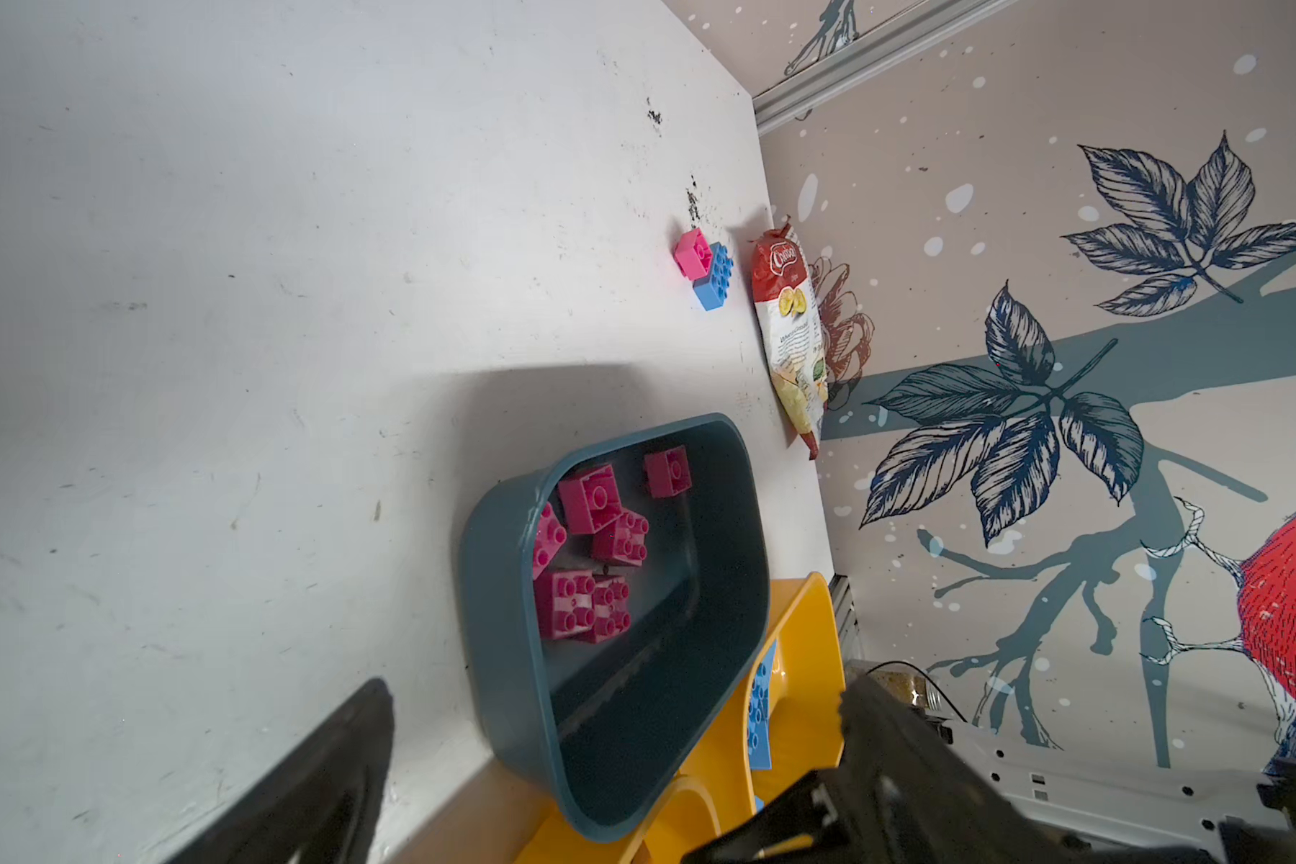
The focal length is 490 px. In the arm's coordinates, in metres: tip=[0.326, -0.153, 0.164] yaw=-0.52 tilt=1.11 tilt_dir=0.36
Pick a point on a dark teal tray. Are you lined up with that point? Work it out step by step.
Dark teal tray: pixel (496, 597)
Spot straight below the gripper: (295, 646)
Error right in the picture ≈ 0.058 m
Error up in the picture ≈ 0.015 m
Picture right, in the arm's axes = (cos(yaw), sin(yaw)) = (cos(-0.52), sin(-0.52)) = (0.868, -0.497)
Picture up, in the arm's axes = (-sin(yaw), cos(yaw)) = (0.497, 0.868)
Move = error right × picture right + error up × picture up = 0.058 × (0.868, -0.497) + 0.015 × (0.497, 0.868) = (0.058, -0.016) m
New position = tip + move = (0.326, -0.153) + (0.058, -0.016) = (0.384, -0.169) m
Length of the move = √(0.058² + (-0.016)²) = 0.060 m
Lined up (within 0.02 m)? 0.060 ≥ 0.02, so no
